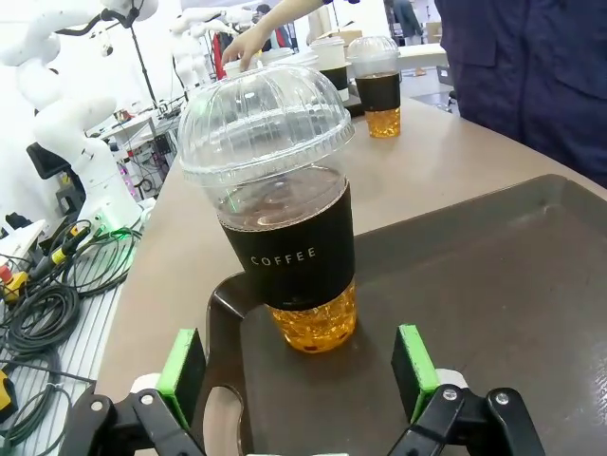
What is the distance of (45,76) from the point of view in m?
0.672

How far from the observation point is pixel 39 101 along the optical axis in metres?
0.663

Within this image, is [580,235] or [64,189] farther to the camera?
[64,189]

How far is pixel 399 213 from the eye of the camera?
0.364 m

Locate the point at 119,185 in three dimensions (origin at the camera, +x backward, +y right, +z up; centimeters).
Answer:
(-81.1, -48.5, 13.5)

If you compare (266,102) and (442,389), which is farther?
(266,102)

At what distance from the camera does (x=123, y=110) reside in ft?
6.953

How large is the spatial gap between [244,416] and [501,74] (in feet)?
1.984

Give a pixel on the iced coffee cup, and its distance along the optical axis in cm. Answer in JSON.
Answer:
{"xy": [284, 200], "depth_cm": 15.3}

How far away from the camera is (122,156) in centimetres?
230.2

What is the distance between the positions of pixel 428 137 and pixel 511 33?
0.239m

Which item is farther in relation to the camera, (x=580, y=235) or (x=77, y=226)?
(x=77, y=226)

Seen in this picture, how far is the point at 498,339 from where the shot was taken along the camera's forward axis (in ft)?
0.666

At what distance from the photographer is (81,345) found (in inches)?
19.77

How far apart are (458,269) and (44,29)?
1.071 metres

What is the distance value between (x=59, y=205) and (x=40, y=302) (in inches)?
127.58

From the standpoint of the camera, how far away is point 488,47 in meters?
0.464

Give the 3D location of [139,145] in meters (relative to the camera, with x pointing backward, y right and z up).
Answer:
(-2.891, -1.536, 0.851)
